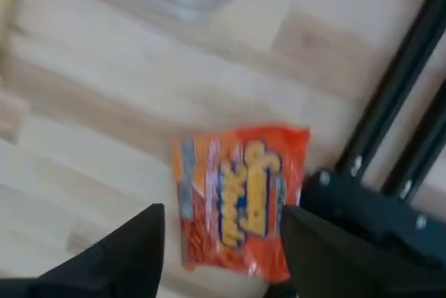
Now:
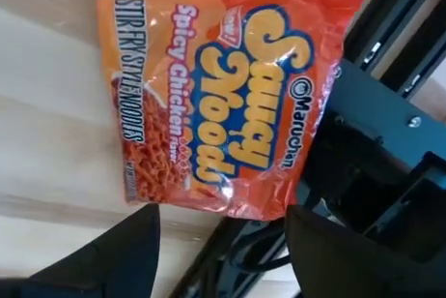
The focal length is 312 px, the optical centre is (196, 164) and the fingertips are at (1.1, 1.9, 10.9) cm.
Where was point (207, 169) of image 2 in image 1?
[228, 236]
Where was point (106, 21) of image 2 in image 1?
[175, 153]
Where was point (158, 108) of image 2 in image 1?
[200, 197]
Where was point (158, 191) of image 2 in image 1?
[200, 254]
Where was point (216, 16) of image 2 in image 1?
[229, 145]
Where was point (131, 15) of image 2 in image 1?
[188, 148]
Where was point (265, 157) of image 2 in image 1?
[263, 228]
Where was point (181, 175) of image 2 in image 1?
[214, 242]
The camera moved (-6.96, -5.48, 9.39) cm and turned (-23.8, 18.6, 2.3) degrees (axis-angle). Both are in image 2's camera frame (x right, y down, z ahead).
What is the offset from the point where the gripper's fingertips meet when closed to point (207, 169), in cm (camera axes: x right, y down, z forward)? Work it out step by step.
In image 1: (228, 236)
Lens distortion: small
With the camera's turn undone = (228, 236) rotated by (23.8, -18.6, -2.3) degrees = (124, 104)
Shift in x = 124 - 207 = -83 px
Pixels from centre = 124 - 196 = -72 px
Depth = (focal length × move right - pixels from centre × move ahead) / shift = (312 × (-6.96) - (-72) × 9.39) / (-83) = (-2171.52 - (-676.08)) / (-83) = -1495.44 / (-83) = 18.0 cm
Right of the camera = (x - centre x) × depth / focal length = (207 - 196) × 18.0 / 312 = 0.6 cm
Down from the camera = (y - centre y) × depth / focal length = (169 - 164) × 18.0 / 312 = 0.3 cm
From the fingertips = (right, down, depth) - fingertips = (0.6, 0.3, 18.0) - (1.1, 1.9, 10.9) = (-0.5, -1.6, 7.1) cm
If I closed now, would that point be between the fingertips? no
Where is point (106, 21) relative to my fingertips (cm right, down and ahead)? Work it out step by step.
In image 1: (175, 153)
Lens distortion: small
With the camera's turn undone = (175, 153) rotated by (23.8, -18.6, -2.3) degrees = (53, 8)
Shift in x = 53 - 106 = -53 px
Pixels from centre = 53 - 196 = -143 px
Depth = (focal length × move right - pixels from centre × move ahead) / shift = (312 × (-6.96) - (-143) × 9.39) / (-53) = (-2171.52 - (-1342.77)) / (-53) = -828.75 / (-53) = 15.6 cm
Right of the camera = (x - centre x) × depth / focal length = (106 - 196) × 15.6 / 312 = -4.5 cm
Down from the camera = (y - centre y) × depth / focal length = (21 - 164) × 15.6 / 312 = -7.1 cm
From the fingertips = (right, down, depth) - fingertips = (-4.5, -7.1, 15.6) - (1.1, 1.9, 10.9) = (-5.6, -9.0, 4.7) cm
If I closed now, would that point be between the fingertips? no
